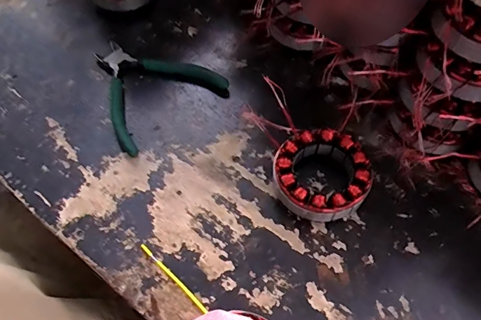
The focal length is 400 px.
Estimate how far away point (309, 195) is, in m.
0.35
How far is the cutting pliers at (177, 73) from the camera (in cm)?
42.8
